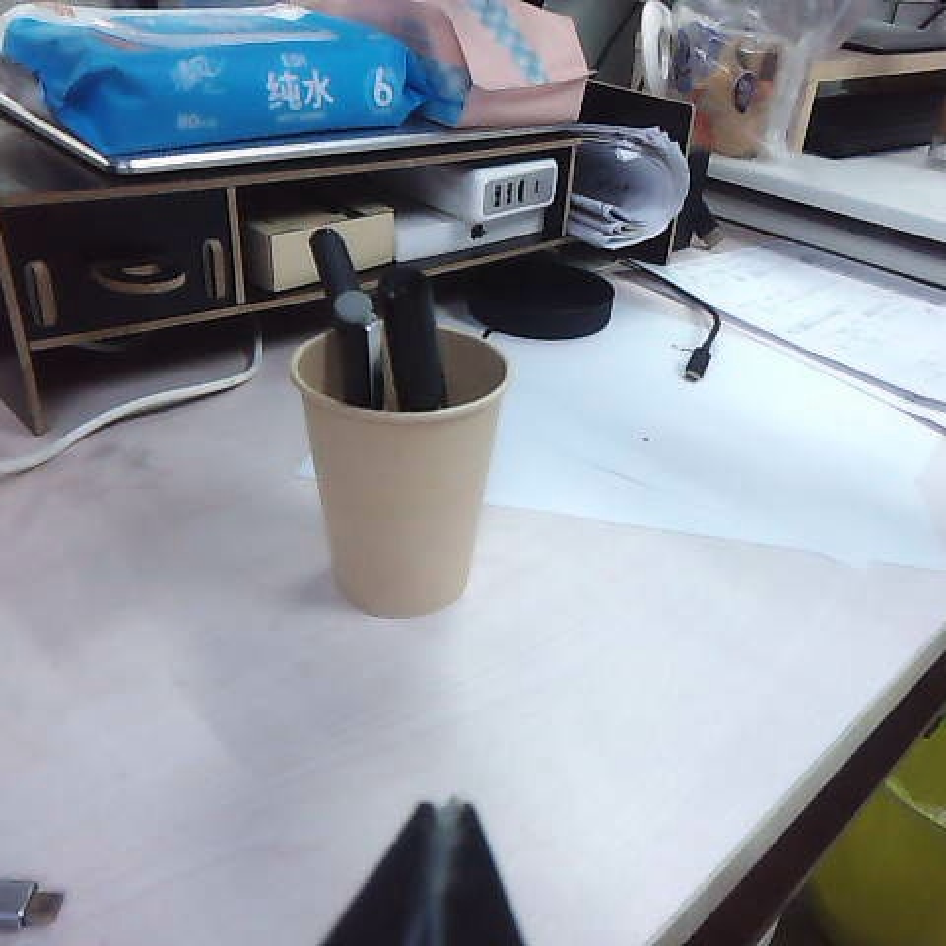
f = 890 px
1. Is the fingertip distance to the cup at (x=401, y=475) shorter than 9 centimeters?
No
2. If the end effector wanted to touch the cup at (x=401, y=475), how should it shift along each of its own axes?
Left by 3.8 centimeters; down by 6.4 centimeters; forward by 19.4 centimeters
